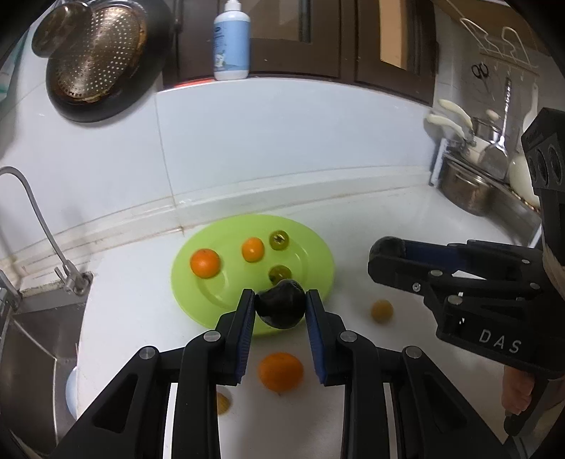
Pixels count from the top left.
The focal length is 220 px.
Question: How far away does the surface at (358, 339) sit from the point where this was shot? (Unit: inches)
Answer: About 3.0 in

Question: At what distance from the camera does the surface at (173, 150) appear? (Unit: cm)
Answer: About 30.3 cm

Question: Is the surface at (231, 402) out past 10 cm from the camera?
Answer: Yep

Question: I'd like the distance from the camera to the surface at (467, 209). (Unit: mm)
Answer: About 458 mm

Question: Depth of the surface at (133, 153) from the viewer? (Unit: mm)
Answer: About 274 mm

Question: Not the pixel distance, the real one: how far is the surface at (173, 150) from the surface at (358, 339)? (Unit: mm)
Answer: About 351 mm

